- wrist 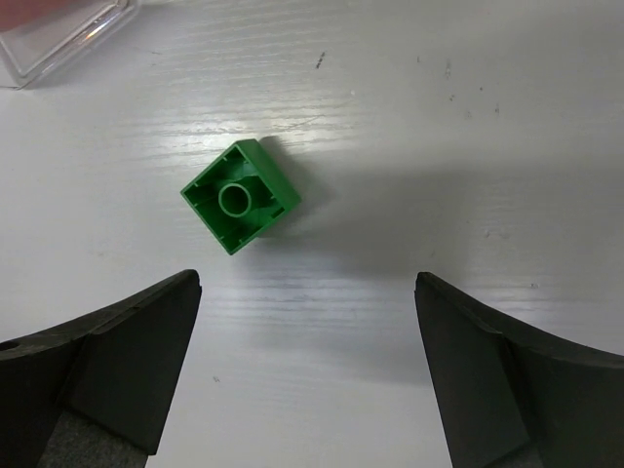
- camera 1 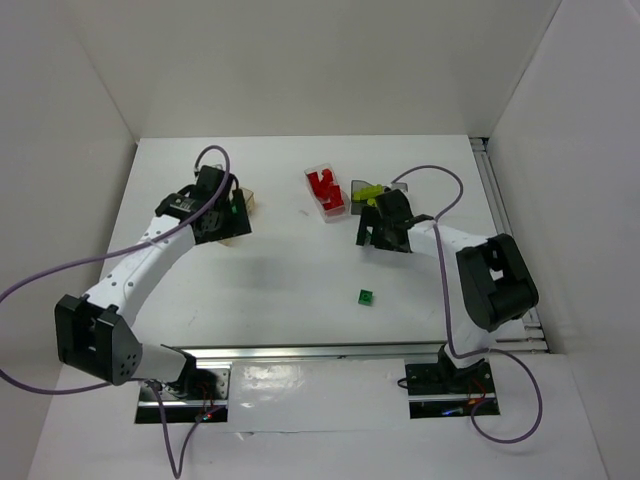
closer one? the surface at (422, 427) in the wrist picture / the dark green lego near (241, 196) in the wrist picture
the dark green lego near (241, 196) in the wrist picture
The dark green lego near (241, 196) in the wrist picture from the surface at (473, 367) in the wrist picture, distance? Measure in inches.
4.0 inches
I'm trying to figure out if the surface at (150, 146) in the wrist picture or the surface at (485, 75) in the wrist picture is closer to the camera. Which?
the surface at (485, 75) in the wrist picture
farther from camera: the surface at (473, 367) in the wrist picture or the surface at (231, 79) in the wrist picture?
the surface at (231, 79) in the wrist picture
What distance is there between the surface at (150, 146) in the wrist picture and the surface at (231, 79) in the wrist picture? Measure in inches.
1.9 inches
